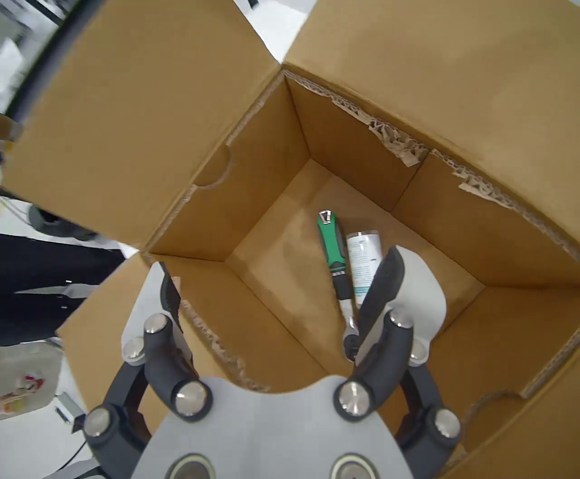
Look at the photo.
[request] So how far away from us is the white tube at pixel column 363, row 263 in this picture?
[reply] 26.4 cm
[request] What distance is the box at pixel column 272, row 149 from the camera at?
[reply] 26.3 cm
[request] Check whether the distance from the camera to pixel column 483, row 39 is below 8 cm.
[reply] nope
